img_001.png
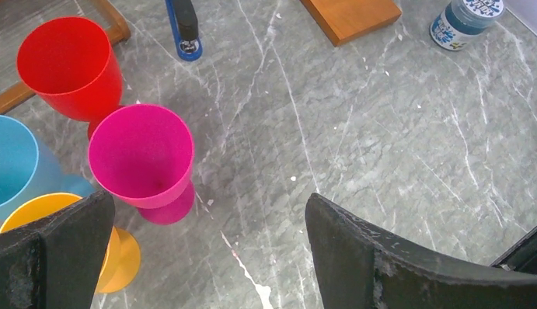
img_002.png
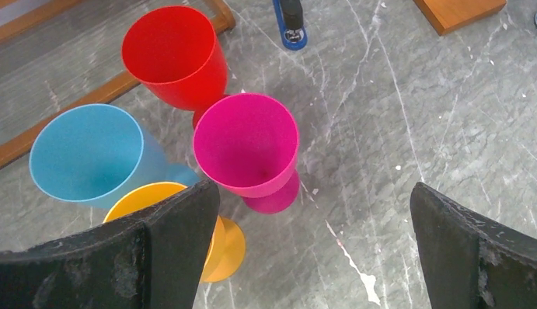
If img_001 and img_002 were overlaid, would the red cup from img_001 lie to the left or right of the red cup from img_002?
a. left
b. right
a
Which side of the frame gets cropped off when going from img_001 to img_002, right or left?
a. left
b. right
b
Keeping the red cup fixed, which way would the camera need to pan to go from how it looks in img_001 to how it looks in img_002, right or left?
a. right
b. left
b
